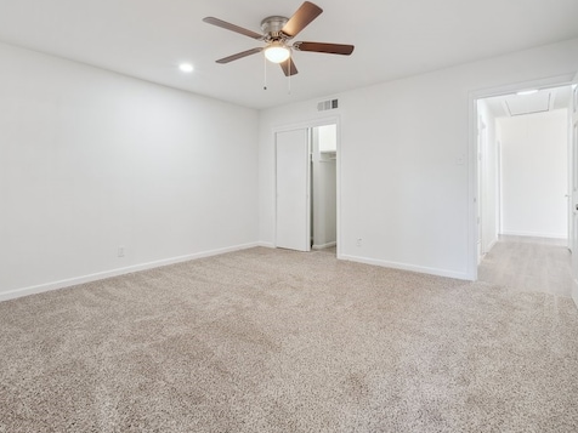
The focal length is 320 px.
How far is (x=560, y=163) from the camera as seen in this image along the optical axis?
669cm

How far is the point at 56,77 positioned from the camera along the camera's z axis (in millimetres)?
3386

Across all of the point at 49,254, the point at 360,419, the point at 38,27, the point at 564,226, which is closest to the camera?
the point at 360,419

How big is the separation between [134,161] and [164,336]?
261 cm

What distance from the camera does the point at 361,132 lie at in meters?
4.57

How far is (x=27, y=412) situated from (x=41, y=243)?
2.33 m

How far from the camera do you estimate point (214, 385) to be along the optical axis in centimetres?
182

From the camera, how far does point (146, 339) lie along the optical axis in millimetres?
2379

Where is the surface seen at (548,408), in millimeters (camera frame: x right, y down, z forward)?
(1285, 947, 1629)

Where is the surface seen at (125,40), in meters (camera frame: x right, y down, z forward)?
(-1.60, -1.73, 3.03)

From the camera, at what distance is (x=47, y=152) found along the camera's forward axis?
11.1 ft

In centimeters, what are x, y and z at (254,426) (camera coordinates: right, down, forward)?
(-16, 96, 151)

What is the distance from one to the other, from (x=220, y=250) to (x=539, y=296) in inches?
165

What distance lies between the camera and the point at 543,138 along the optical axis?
6.81m

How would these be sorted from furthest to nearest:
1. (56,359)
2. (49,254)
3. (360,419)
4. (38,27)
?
(49,254) → (38,27) → (56,359) → (360,419)

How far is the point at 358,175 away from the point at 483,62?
198 centimetres

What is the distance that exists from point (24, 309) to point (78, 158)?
65.6 inches

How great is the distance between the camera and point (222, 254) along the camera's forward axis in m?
5.27

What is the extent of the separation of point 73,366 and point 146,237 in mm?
2489

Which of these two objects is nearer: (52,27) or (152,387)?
(152,387)

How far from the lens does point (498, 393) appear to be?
5.71ft

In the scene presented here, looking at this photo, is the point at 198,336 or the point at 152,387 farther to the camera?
the point at 198,336

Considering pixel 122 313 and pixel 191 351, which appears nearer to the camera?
pixel 191 351
